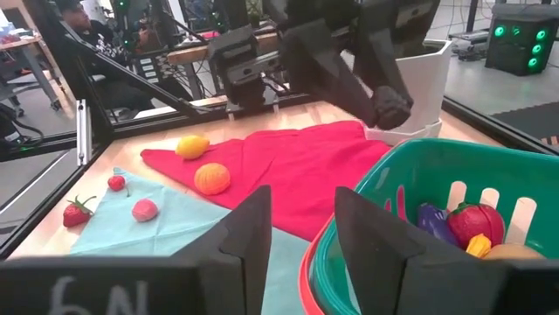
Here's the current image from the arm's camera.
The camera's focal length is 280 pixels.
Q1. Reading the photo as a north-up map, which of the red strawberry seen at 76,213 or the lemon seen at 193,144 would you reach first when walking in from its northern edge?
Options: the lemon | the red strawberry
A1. the lemon

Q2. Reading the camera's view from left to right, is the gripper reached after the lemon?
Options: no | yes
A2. yes

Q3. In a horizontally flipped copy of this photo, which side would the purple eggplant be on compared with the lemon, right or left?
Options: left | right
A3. left

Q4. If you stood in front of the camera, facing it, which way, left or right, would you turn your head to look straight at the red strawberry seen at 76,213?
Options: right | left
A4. right

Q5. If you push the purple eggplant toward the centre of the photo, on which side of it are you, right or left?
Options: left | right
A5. right

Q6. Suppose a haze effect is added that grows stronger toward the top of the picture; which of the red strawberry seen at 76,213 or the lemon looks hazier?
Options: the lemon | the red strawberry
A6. the lemon

